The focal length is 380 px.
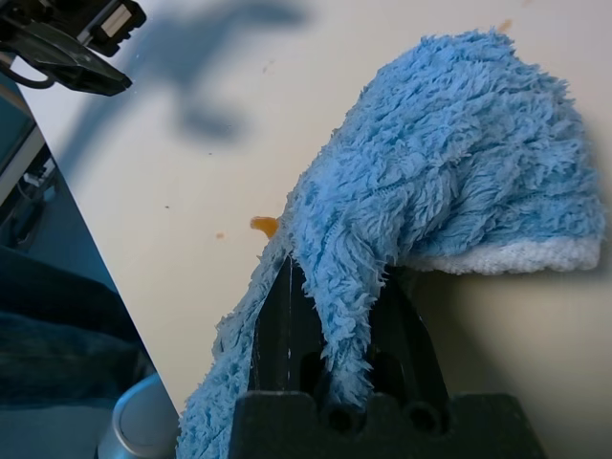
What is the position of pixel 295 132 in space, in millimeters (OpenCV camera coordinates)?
(-2, -48, 187)

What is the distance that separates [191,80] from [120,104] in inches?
3.66

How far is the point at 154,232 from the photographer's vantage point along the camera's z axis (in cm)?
22.4

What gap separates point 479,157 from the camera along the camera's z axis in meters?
0.092

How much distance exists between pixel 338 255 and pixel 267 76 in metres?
0.168

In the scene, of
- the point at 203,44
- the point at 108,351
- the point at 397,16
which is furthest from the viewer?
the point at 108,351

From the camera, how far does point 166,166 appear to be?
0.798ft

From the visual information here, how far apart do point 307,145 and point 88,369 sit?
645 mm

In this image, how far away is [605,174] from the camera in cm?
10.6

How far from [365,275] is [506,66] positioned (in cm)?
6.7

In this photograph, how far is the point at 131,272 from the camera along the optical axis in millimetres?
219

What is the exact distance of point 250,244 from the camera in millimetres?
176

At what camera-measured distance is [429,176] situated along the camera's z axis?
8.7 cm

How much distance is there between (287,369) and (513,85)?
3.45 inches

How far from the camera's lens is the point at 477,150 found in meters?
0.092

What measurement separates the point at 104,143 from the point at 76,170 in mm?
35

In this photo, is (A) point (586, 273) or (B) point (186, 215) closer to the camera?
(A) point (586, 273)

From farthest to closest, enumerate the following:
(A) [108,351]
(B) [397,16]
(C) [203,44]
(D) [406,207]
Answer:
(A) [108,351] → (C) [203,44] → (B) [397,16] → (D) [406,207]

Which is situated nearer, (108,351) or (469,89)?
(469,89)

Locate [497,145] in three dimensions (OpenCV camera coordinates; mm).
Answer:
(49, -21, 92)

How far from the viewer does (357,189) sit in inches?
3.46

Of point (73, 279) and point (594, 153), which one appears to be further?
point (73, 279)

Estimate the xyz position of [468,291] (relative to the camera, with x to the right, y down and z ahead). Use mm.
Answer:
(52, 19, 116)
